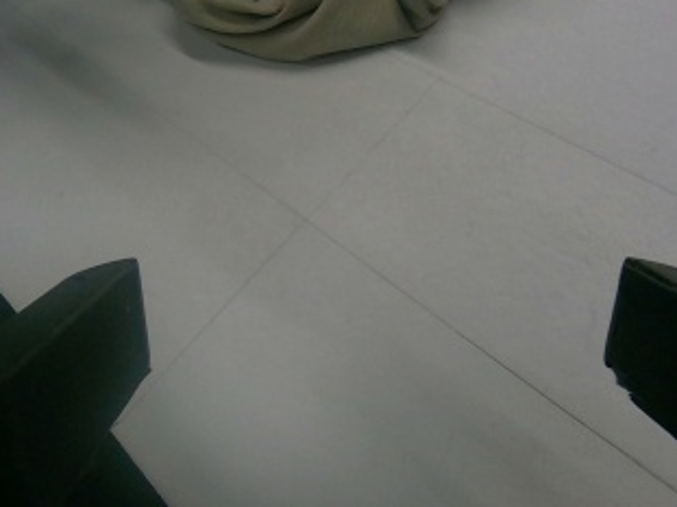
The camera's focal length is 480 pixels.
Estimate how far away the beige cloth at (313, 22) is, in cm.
23.2
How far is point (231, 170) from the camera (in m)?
0.216
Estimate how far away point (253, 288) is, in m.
0.189
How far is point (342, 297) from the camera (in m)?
0.180
